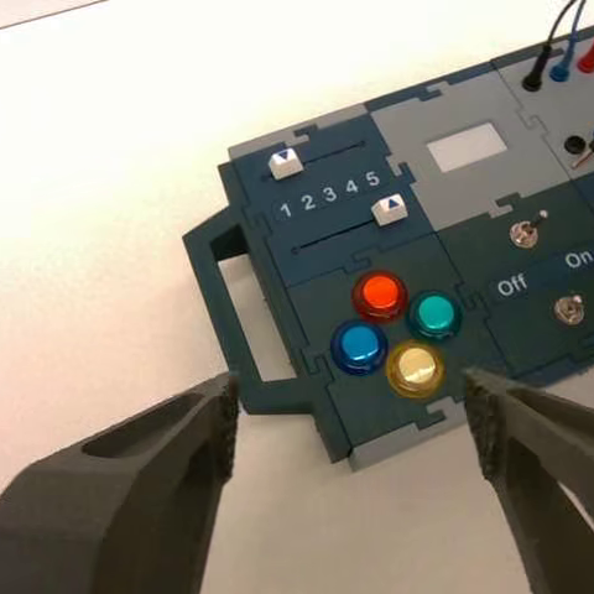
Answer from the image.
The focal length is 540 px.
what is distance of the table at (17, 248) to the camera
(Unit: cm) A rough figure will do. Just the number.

43

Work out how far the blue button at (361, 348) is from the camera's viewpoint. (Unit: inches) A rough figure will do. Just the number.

12

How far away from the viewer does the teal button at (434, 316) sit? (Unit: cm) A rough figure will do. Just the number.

30

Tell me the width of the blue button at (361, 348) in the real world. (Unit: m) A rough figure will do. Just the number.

0.03

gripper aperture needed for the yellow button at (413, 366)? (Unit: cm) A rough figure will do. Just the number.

3

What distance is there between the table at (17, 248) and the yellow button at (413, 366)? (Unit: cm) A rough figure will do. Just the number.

33

